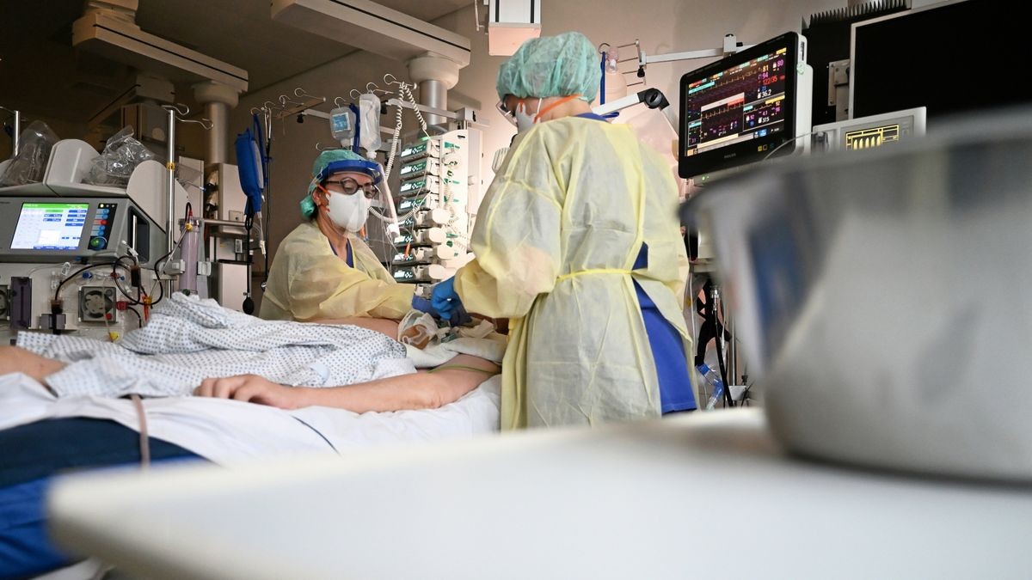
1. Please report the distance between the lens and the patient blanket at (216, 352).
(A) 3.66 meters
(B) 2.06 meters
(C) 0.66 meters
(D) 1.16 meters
B
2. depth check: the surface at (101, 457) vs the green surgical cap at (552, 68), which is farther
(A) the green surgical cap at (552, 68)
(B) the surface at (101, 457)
A
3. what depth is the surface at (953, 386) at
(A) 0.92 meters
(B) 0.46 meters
A
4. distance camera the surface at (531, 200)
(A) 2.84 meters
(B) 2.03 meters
B
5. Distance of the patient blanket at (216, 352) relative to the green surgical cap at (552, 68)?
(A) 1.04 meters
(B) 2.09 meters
A
